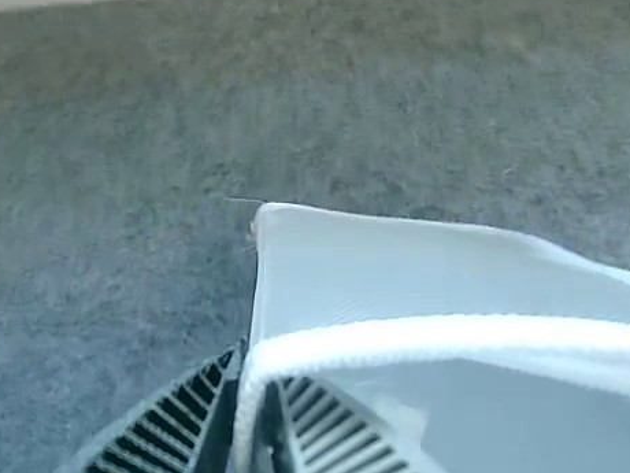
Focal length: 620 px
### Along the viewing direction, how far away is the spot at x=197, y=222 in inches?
13.5 in.

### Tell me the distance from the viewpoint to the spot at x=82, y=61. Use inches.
17.6 in.

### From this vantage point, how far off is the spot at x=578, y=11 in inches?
16.9 in.

